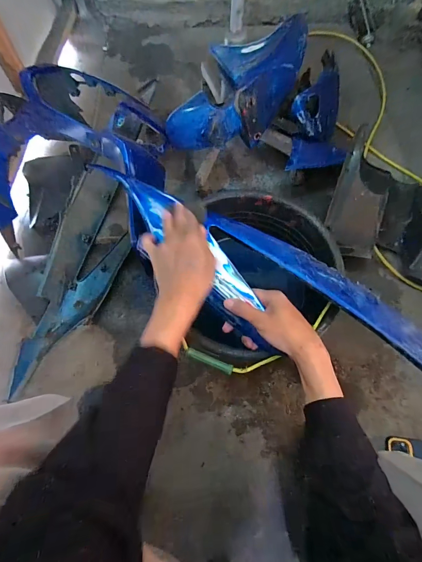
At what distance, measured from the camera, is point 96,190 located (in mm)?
800

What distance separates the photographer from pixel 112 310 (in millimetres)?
767

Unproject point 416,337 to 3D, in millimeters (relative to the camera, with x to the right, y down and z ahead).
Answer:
(322, 89, 466)

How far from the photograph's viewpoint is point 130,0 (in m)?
1.28

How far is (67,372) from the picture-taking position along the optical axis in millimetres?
705

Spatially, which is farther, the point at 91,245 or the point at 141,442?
the point at 91,245

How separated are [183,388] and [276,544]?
339 mm

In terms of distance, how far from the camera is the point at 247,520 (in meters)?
0.59

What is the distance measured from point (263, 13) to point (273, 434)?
63.63 inches

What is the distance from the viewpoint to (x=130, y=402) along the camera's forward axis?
14.05 inches

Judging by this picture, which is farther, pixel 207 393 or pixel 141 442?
pixel 207 393

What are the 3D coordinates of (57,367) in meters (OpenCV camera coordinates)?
(-0.365, 0.205, 0.706)

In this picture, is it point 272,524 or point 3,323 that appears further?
point 3,323

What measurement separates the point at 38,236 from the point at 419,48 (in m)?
1.59

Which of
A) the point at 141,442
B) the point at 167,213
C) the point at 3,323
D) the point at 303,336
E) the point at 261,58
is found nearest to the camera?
the point at 141,442

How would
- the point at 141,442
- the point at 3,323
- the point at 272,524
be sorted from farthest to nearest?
the point at 3,323 → the point at 272,524 → the point at 141,442

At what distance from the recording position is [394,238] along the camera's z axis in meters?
0.81

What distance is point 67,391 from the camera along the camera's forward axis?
689 millimetres

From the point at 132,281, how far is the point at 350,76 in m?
1.06

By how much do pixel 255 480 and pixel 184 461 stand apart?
0.504ft

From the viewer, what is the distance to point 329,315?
18.91 inches

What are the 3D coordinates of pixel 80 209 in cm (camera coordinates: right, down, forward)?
(-34.5, -19.1, 78.7)

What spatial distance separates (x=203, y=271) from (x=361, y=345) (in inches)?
20.01
